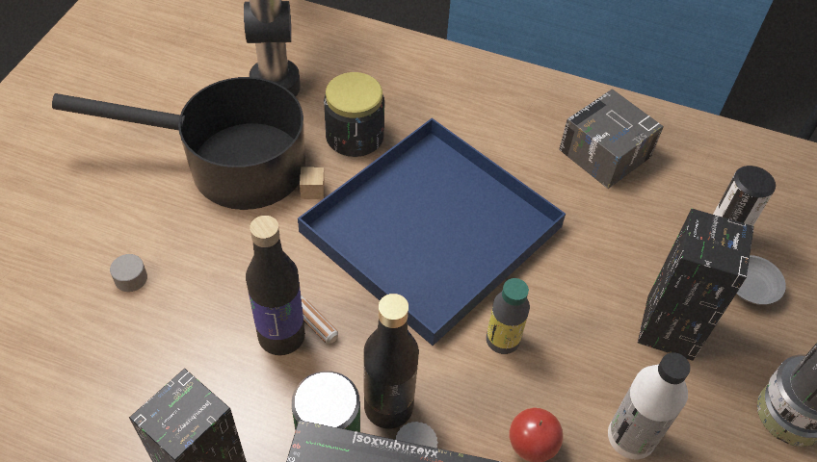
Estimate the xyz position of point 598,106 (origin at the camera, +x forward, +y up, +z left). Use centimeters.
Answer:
(126.8, 18.3, -27.9)

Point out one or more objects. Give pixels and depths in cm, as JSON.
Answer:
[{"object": "block", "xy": [312, 183], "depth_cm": 120.8}, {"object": "screwdriver", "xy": [318, 322], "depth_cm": 109.0}]

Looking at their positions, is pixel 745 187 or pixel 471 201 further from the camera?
pixel 471 201

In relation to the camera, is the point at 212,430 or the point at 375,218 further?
the point at 375,218

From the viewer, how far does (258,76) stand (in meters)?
1.325

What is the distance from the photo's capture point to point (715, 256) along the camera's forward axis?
3.149 feet

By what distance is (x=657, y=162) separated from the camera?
130.0cm

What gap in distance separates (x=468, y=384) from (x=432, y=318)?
102mm

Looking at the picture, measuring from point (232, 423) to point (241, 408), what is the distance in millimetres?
186

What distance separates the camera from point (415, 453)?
73.9 centimetres

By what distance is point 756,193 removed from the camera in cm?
109.7

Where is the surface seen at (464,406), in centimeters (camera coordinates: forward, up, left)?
(105.2, -21.4, -6.9)

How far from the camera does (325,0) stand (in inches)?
109.85

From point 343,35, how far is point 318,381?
27.49 inches

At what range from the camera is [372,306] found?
1.131 m

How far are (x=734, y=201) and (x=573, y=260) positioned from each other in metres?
0.221

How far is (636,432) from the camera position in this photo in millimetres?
968

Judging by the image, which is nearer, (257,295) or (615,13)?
(257,295)
